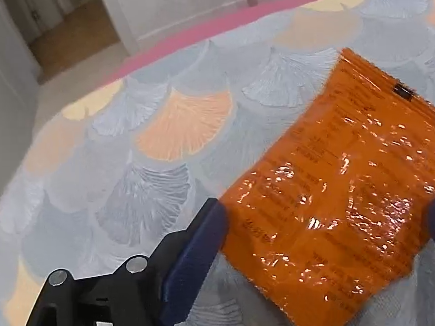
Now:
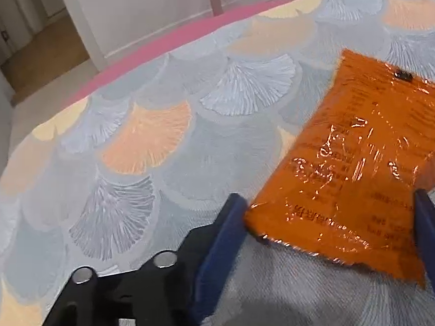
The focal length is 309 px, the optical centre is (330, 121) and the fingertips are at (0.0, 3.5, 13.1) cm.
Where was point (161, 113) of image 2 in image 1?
[201, 100]
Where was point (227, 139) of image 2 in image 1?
[269, 131]
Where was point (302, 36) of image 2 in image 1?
[347, 30]
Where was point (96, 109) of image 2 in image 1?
[130, 92]
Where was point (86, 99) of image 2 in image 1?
[119, 81]
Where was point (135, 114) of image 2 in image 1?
[173, 99]
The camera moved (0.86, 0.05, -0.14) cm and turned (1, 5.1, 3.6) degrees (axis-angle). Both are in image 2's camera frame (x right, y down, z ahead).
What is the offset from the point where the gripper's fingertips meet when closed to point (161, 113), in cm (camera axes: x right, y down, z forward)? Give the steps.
Match in image 1: (201, 100)
Lens distortion: too large to triangulate
Estimated depth ≈ 15.3 cm
Right of the camera ≈ -9.4 cm
Down from the camera ≈ -0.4 cm
From the fingertips = (right, down, depth) - fingertips = (-9.4, -0.4, 15.3) - (0.0, 3.5, 13.1) = (-9.4, -3.9, 2.2) cm
Would the fingertips close on that exact spot? no
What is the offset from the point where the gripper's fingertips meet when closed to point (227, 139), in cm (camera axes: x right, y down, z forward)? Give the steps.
Match in image 1: (269, 131)
Lens distortion: too large to triangulate
Estimated depth ≈ 14.4 cm
Right of the camera ≈ -5.0 cm
Down from the camera ≈ 0.9 cm
From the fingertips = (right, down, depth) - fingertips = (-5.0, 0.9, 14.4) - (0.0, 3.5, 13.1) = (-5.0, -2.6, 1.3) cm
Would the fingertips close on that exact spot? no
